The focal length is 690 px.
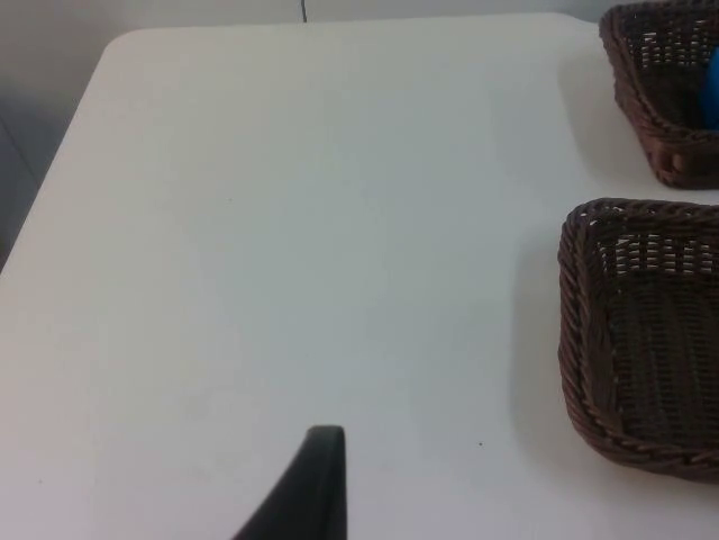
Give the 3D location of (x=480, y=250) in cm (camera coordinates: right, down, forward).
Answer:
(8.9, -2.5, 52.8)

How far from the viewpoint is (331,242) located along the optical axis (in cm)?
54.1

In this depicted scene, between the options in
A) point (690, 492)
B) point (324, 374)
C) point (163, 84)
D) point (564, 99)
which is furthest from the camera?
point (163, 84)

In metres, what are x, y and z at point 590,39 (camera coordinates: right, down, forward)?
(0.229, -0.245, 0.703)

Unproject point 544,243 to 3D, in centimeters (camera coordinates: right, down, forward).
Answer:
(13.8, -3.0, 52.8)

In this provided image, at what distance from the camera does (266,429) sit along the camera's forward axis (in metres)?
0.440

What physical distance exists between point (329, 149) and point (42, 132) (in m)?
0.445

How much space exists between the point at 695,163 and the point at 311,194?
0.298 meters

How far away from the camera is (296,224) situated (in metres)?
0.557

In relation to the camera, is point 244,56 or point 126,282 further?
point 244,56

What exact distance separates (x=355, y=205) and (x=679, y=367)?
10.61 inches

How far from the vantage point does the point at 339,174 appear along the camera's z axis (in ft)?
1.942

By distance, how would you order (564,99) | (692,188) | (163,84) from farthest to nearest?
(163,84)
(564,99)
(692,188)

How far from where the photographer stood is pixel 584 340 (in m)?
0.394

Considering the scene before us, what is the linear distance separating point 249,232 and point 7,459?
0.233 metres

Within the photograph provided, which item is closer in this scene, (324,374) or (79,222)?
(324,374)

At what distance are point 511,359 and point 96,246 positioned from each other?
334mm

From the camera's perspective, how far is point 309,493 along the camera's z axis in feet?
0.292

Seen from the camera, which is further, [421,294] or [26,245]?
[26,245]

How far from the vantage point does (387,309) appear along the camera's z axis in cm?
49.5

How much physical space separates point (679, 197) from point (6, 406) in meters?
0.517

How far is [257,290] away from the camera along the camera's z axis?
514mm

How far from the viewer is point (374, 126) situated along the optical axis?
0.633 metres
